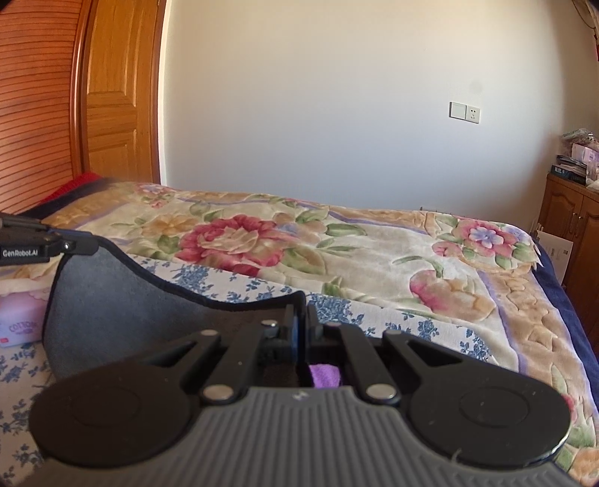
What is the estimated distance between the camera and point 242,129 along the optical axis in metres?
1.524

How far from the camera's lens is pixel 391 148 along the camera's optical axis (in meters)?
1.328

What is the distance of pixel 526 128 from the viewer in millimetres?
1017

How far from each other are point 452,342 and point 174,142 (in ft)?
6.408

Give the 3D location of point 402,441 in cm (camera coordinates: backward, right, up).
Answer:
(-4.0, 1.9, -3.7)

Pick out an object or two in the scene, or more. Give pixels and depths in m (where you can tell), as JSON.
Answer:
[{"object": "wooden door", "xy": [116, 93], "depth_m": 1.211}, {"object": "pink tissue pack", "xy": [20, 322]}, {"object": "towel", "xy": [123, 311], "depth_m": 0.197}]

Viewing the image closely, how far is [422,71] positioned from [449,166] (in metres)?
0.520

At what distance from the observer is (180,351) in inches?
2.90

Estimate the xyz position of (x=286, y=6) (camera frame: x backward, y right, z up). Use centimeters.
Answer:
(-113.5, -8.6, 135.0)

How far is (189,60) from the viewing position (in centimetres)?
141.5

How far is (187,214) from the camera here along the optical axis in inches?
28.97

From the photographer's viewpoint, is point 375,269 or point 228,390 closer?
point 228,390

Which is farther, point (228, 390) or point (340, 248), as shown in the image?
point (340, 248)

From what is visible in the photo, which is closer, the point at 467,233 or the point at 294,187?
the point at 467,233

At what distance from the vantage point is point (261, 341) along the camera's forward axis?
3.27 inches

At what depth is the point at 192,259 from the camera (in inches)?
20.44

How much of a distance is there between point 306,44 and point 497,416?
162.7 cm

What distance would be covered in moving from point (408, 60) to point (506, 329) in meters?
1.345
